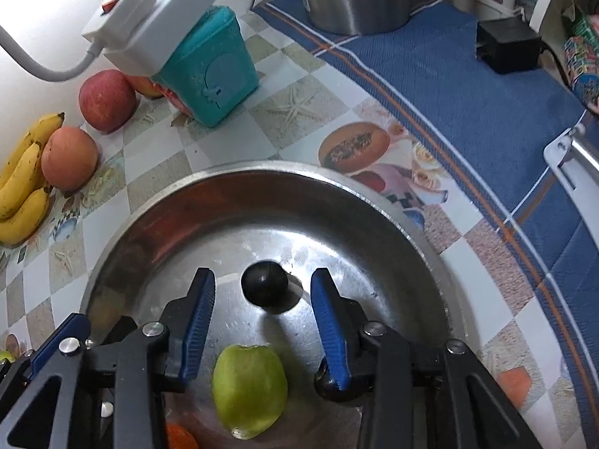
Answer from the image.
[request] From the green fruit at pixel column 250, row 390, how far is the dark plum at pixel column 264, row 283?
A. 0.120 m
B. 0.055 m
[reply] B
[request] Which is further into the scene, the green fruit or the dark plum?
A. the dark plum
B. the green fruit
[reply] A
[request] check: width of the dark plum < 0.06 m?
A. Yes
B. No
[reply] A
